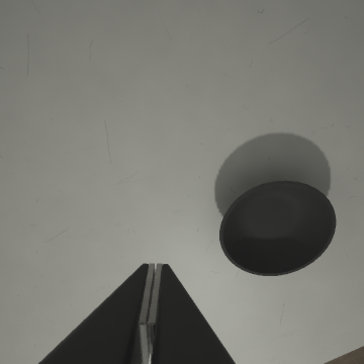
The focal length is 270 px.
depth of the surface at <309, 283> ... 293 millimetres
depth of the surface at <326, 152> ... 232 millimetres
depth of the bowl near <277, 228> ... 259 millimetres
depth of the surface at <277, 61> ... 203 millimetres
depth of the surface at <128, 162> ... 234 millimetres
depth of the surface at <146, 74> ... 205 millimetres
